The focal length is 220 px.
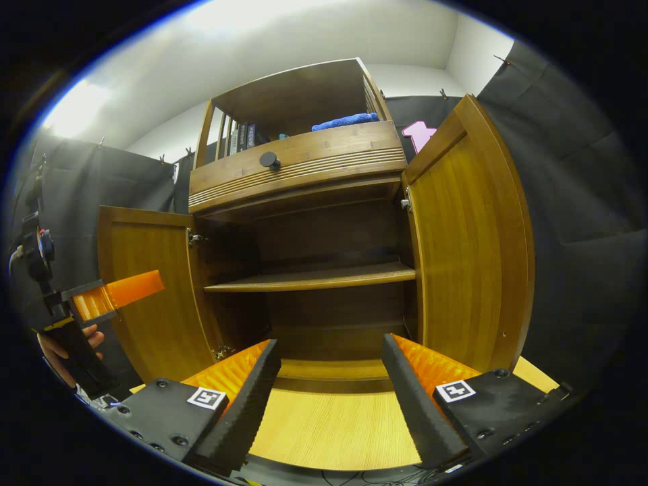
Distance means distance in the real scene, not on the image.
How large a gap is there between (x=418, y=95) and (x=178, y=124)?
2.181 metres

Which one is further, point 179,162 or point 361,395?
point 179,162

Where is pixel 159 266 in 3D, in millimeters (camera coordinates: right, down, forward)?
(-405, 62, 416)

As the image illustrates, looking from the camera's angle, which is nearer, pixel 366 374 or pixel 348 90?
pixel 366 374

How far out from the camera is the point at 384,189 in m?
0.493

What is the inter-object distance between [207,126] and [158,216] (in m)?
0.453

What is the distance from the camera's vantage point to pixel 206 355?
0.475m

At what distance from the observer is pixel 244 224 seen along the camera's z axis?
80.8cm

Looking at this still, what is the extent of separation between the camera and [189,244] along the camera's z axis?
0.516 meters

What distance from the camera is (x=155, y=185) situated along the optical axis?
1.059 meters

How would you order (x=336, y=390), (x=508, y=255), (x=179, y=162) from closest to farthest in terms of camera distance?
(x=508, y=255) → (x=336, y=390) → (x=179, y=162)

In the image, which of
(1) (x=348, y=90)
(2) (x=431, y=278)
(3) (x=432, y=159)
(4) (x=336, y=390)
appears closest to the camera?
(3) (x=432, y=159)

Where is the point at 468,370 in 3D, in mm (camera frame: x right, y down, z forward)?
(76, 75, 74)

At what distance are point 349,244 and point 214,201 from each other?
1.696 ft

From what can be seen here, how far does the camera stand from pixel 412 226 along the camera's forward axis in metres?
0.396

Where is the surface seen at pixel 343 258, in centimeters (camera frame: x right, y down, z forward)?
(7.7, 6.9, 82.4)

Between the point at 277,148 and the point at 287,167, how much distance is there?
0.248ft

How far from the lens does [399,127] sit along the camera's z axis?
110.1cm

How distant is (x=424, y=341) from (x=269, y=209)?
55.9cm

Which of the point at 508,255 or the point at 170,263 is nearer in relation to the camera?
the point at 508,255

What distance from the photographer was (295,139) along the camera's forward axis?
0.460m

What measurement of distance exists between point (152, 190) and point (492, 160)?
1584 mm

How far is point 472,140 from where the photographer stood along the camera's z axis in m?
0.139
